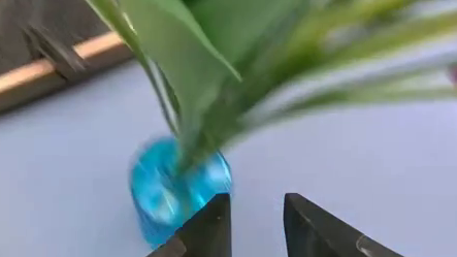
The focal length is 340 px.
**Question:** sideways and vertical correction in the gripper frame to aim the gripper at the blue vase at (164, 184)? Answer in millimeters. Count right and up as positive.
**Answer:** (-48, -32)

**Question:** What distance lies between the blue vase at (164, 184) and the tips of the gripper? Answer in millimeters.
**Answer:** 105

